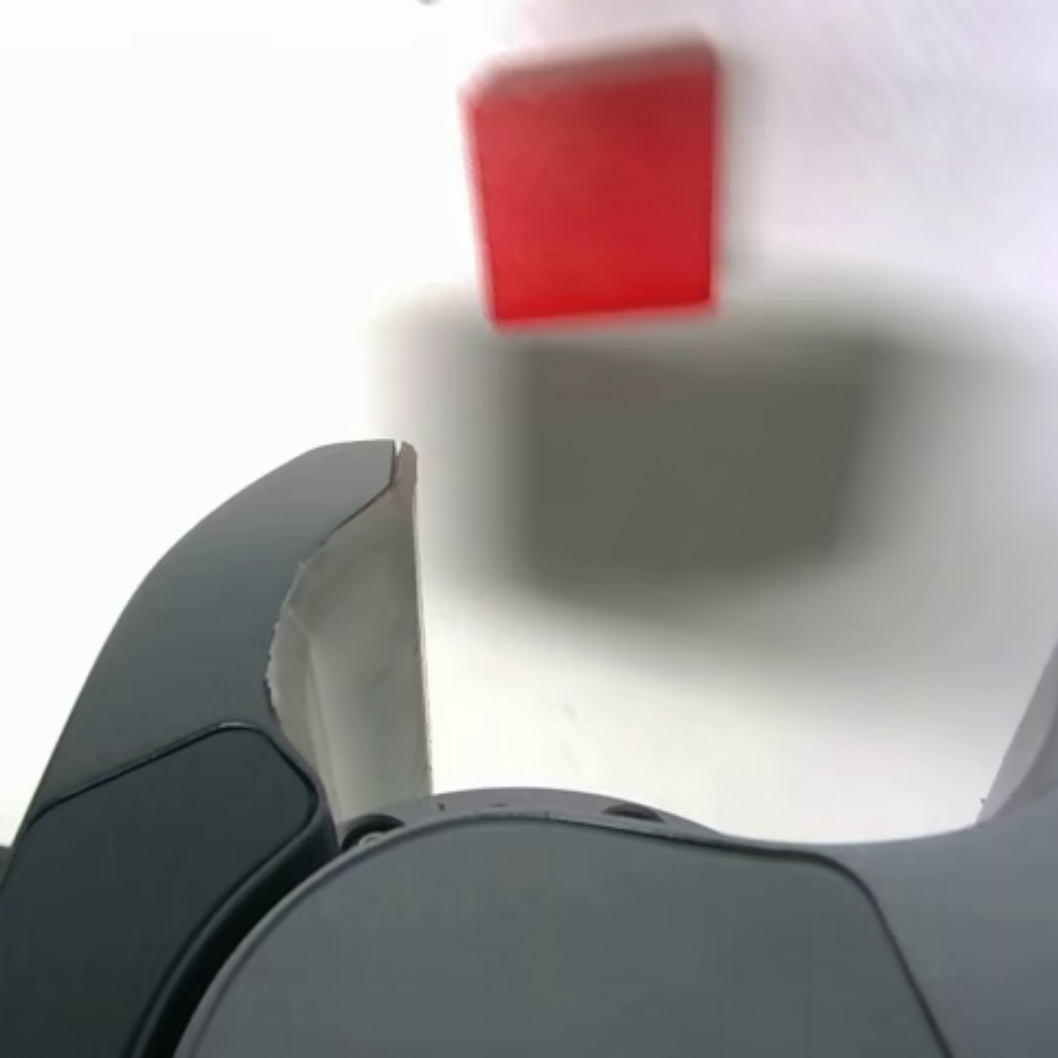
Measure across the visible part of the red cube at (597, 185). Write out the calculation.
True size ≈ 3.9 cm
Edge pixels: (473, 197), (714, 175)
Size in pixels = √((714 - 473)² + (197 - 175)²) = 242 px
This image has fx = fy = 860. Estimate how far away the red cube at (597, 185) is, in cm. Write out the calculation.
Distance = focal length × true size / size in pixels = 860 × 3.9 / 242 = 13.9 cm
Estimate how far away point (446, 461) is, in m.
0.224
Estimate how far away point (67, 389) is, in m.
0.235
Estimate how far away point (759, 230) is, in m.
0.177
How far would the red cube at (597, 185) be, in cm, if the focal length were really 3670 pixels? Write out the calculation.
Distance = focal length × true size / size in pixels = 3670 × 3.9 / 242 = 59.1 cm
